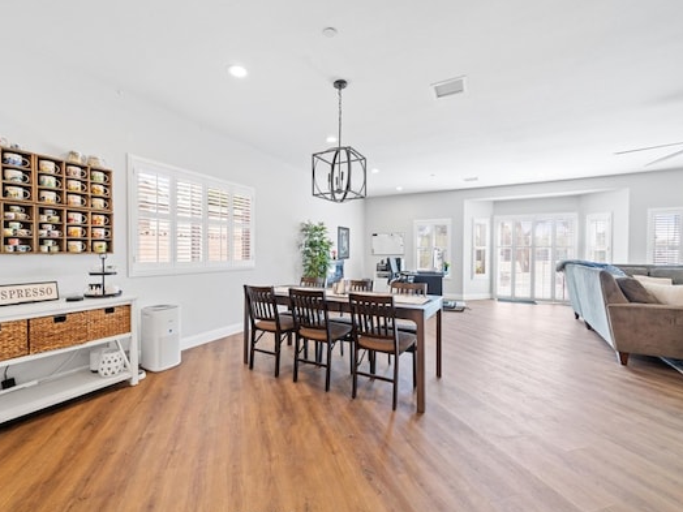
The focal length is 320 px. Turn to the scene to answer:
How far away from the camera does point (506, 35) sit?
247 cm

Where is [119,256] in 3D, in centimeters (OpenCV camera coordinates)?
(-228, 0, 307)

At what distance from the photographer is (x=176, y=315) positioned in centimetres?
329

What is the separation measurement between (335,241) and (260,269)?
9.52 feet

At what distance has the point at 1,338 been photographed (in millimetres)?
1937

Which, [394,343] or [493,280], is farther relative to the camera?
[493,280]

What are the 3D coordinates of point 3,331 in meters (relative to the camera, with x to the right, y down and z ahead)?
(-2.26, 0.51, 1.94)

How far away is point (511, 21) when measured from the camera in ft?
7.59

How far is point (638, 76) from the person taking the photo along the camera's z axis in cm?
313

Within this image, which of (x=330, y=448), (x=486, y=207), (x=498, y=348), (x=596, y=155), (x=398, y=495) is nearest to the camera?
(x=398, y=495)

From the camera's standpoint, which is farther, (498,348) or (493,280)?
(493,280)

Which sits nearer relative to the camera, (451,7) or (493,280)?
(451,7)

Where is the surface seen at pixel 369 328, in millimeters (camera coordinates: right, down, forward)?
(222, 633, 2824)

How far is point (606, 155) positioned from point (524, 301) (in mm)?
3795

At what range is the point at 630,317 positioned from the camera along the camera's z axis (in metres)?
3.69

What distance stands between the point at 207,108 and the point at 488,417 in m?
4.00

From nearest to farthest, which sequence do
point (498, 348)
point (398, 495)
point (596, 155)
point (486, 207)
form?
point (398, 495)
point (498, 348)
point (596, 155)
point (486, 207)

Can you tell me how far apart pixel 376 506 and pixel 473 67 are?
3.26 meters

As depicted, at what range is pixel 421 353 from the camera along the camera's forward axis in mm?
2593

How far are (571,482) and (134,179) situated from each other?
4195 millimetres

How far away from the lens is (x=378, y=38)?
2440 mm

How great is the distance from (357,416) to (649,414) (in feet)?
7.21

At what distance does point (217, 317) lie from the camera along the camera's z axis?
4278 mm
